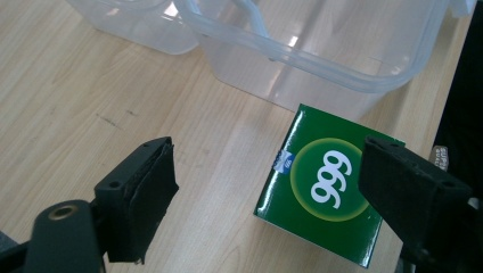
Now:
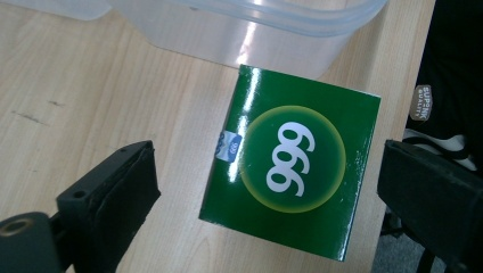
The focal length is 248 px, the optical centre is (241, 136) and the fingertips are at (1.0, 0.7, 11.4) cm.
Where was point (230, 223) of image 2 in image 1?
[278, 221]
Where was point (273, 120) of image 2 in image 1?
[321, 147]
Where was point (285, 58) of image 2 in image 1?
[324, 105]
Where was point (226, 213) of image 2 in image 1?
[276, 213]
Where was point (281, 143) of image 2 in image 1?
[325, 165]
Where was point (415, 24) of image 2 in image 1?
[435, 94]
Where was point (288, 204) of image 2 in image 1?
[326, 213]
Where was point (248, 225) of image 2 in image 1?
[292, 225]
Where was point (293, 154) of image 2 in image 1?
[334, 174]
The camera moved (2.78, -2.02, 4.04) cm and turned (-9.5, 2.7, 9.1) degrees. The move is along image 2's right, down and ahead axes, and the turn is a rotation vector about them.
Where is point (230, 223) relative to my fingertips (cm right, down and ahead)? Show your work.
Match in image 1: (278, 221)
Lens distortion: small
With the camera's turn undone = (278, 221) rotated by (9.5, -2.7, -9.1) degrees = (274, 171)
Parallax in y = 171 - 223 = -52 px
Pixels from centre = 171 - 136 = 35 px
Depth = (focal length · move down - pixels from centre · move ahead) / parallax = (248 · (-2.02) - 35 · 4.04) / (-52) = (-500.96 - 141.4) / (-52) = -642.36 / (-52) = 12.4 cm
Right of the camera = (x - centre x) · depth / focal length = (230 - 241) · 12.4 / 248 = -0.6 cm
Down from the camera = (y - centre y) · depth / focal length = (223 - 136) · 12.4 / 248 = 4.3 cm
From the fingertips = (right, down, depth) - fingertips = (-0.6, 4.3, 12.4) - (1.0, 0.7, 11.4) = (-1.6, 3.6, 1.0) cm
Would the fingertips close on that exact spot? no
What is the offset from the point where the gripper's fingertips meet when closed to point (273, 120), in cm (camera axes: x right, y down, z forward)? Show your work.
Match in image 1: (321, 147)
Lens distortion: small
With the camera's turn undone = (321, 147) rotated by (9.5, -2.7, -9.1) degrees = (307, 94)
Parallax in x = 307 - 273 = 34 px
Pixels from centre = 307 - 241 = 66 px
Depth = (focal length · move right - pixels from centre · move ahead) / parallax = (248 · 2.78 - 66 · 4.04) / 34 = (689.44 - 266.64) / 34 = 422.8 / 34 = 12.4 cm
Right of the camera = (x - centre x) · depth / focal length = (273 - 241) · 12.4 / 248 = 1.6 cm
Down from the camera = (y - centre y) · depth / focal length = (120 - 136) · 12.4 / 248 = -0.8 cm
From the fingertips = (right, down, depth) - fingertips = (1.6, -0.8, 12.4) - (1.0, 0.7, 11.4) = (0.6, -1.5, 1.0) cm
Would the fingertips close on that exact spot? maybe
